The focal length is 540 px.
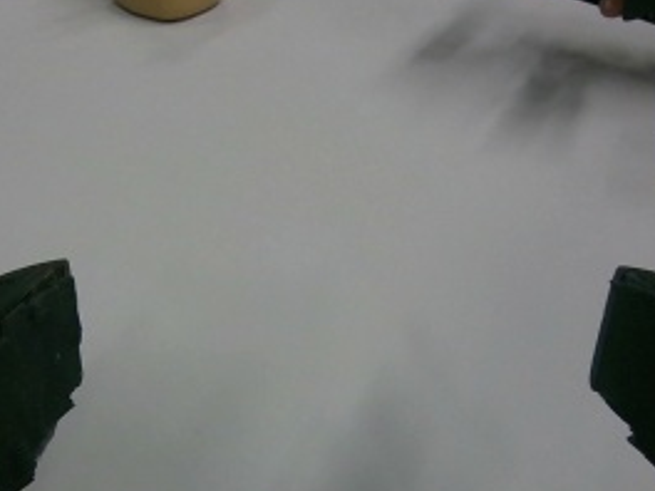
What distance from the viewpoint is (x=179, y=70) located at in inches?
12.25

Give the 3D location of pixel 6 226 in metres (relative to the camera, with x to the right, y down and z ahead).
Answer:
(-0.126, -0.007, 0.201)

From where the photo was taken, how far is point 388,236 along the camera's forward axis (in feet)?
0.782

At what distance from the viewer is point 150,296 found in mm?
191

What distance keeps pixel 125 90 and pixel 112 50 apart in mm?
48

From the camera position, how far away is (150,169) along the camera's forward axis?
24.1 cm

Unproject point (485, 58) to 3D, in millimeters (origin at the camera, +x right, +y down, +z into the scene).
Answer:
(111, -133, 396)

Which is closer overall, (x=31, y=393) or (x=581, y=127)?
(x=31, y=393)

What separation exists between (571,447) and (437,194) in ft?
0.423

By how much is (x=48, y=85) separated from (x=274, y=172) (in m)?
0.135

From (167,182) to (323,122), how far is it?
0.099 metres

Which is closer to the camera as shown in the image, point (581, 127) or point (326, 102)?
point (326, 102)

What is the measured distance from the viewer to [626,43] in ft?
1.515

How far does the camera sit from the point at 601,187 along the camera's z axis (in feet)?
0.981

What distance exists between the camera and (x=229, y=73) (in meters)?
0.319

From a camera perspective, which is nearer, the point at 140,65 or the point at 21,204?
the point at 21,204

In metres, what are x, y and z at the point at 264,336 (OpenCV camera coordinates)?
(-0.023, 0.032, 0.188)

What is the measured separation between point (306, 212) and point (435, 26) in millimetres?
255

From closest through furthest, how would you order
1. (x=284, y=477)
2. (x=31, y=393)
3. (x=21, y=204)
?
(x=31, y=393)
(x=284, y=477)
(x=21, y=204)

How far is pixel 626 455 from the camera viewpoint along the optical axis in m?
0.182

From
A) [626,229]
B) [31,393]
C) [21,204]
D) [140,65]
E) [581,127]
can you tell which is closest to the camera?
[31,393]

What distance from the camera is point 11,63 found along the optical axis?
0.940 feet

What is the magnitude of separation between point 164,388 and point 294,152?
0.144 metres
